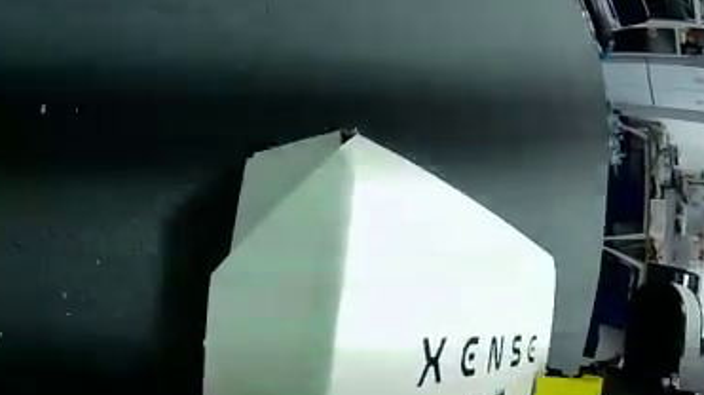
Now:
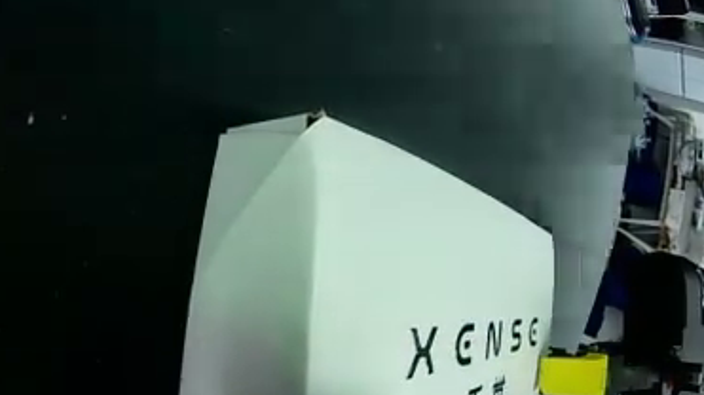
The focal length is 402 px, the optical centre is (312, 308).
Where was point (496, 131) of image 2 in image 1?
[490, 152]
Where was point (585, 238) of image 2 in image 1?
[576, 257]
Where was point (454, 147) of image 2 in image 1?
[455, 168]
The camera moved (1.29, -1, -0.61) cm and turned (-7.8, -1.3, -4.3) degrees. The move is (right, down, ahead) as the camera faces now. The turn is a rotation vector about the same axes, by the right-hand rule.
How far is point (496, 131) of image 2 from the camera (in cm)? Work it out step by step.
In image 1: (490, 152)
Lens distortion: too large to triangulate
Estimated depth ~ 20.8 cm
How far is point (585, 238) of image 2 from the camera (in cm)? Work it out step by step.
In image 1: (576, 257)
Lens distortion: too large to triangulate
Estimated depth ~ 40.9 cm
